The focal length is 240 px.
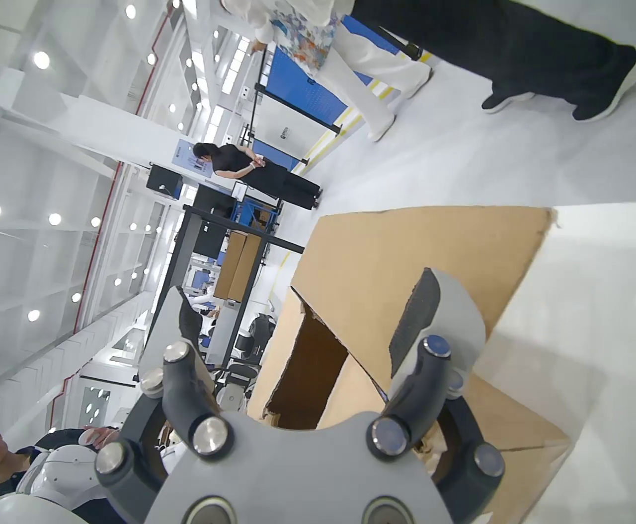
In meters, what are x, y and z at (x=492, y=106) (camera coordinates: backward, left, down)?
(-1.016, -0.773, -0.679)

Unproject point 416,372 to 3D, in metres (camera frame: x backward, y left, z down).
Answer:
(-0.068, -0.028, 0.032)

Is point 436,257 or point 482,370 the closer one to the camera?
point 436,257

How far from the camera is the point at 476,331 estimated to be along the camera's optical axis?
0.250ft

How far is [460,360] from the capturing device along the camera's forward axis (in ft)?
0.25

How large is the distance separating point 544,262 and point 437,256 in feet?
0.54

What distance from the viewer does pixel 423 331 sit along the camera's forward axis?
77 mm

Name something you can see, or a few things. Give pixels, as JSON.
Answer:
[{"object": "cardboard", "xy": [377, 258]}]

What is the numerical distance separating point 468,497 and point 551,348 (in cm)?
21.4

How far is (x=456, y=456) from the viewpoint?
0.218 ft

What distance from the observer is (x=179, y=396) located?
0.06m

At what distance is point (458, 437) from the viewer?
0.07 m

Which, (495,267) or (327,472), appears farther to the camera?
(495,267)

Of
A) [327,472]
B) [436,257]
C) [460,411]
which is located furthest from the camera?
[436,257]

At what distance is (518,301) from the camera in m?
0.23

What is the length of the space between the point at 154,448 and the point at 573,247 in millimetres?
312

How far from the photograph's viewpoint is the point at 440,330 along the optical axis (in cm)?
7.6

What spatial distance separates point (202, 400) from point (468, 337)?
81 mm
